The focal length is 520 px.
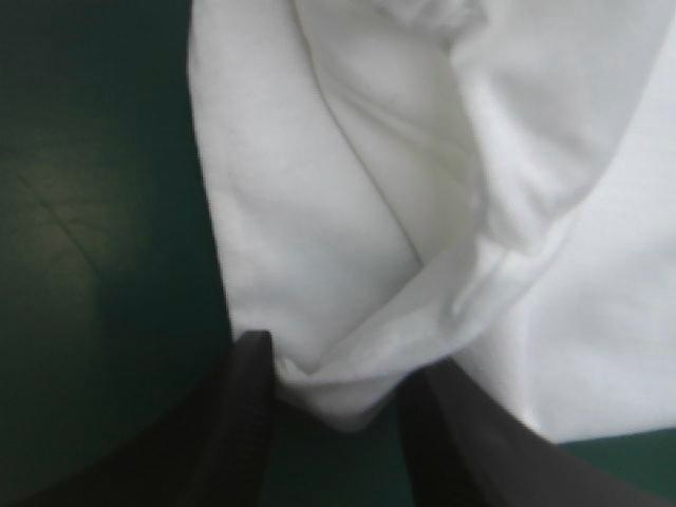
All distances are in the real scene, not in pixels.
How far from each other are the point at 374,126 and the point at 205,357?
6.1cm

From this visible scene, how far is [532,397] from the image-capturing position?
117mm

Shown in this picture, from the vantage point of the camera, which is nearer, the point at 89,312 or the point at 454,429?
the point at 454,429

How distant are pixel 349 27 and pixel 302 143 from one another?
0.077 feet

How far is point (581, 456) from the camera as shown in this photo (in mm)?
124

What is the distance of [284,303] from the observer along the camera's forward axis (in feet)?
0.367

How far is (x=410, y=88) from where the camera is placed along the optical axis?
0.331ft

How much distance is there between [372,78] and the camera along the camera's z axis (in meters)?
0.101

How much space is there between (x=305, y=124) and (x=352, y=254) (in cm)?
2.9

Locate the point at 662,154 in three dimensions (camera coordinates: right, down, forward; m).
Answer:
(0.069, -0.015, 0.110)

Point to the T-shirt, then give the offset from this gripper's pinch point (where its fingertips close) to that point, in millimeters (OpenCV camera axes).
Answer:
[423, 158], offset (16, -45, -14)

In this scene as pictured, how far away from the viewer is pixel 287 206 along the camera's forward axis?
0.108m

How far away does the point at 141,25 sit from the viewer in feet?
0.315

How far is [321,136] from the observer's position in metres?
0.107

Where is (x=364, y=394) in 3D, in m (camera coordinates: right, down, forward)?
(0.007, 0.035, 0.111)
